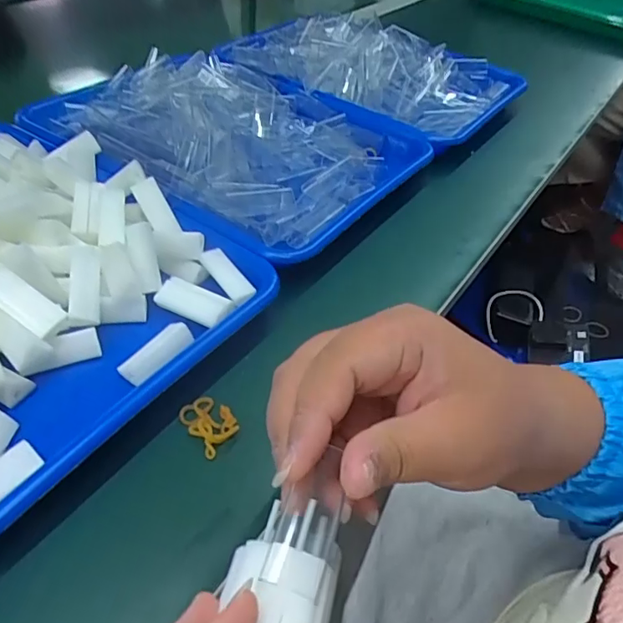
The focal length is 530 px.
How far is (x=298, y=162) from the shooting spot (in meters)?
0.461

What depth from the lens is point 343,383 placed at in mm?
199

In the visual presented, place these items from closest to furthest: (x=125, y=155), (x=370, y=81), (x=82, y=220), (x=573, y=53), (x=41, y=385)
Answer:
(x=41, y=385) < (x=82, y=220) < (x=125, y=155) < (x=370, y=81) < (x=573, y=53)

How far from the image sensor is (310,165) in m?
0.460

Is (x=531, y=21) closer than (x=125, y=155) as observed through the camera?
No

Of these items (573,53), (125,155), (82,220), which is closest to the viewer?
(82,220)

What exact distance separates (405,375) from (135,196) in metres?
0.245

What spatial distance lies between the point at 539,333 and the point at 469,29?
60.1cm

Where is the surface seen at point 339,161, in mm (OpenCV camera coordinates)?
(25, -134, 470)

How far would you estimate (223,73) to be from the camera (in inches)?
20.95

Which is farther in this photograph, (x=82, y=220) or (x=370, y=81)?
(x=370, y=81)

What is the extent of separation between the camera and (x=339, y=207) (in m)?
0.418

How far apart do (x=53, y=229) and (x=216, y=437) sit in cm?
16.9

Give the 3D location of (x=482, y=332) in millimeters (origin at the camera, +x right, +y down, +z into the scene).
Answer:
(229, 28, 713)

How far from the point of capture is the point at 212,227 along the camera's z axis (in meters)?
0.377

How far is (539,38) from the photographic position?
0.909m

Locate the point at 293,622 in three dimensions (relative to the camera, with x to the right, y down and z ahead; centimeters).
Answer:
(-0.6, 9.8, 16.7)

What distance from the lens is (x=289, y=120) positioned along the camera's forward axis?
513 mm

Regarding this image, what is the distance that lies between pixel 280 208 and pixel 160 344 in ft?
0.491

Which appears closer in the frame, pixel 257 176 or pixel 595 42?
pixel 257 176

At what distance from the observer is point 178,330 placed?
0.320 m
